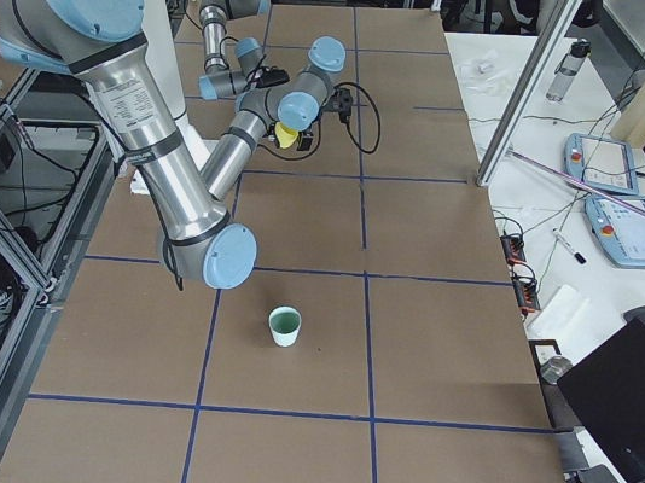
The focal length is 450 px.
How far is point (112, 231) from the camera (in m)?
1.327
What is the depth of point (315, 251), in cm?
128.2
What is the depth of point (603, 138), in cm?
172.0
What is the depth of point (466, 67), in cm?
201.8
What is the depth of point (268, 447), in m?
0.974
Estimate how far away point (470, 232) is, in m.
1.329
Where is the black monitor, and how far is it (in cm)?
(616, 396), 84.1 cm
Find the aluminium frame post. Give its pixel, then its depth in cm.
(559, 21), 101.6 cm
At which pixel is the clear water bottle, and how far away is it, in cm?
(570, 64), 181.0 cm
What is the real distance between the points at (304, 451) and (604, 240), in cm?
117.9
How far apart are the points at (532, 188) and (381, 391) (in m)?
1.037
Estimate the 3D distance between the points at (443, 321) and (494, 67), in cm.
142.4
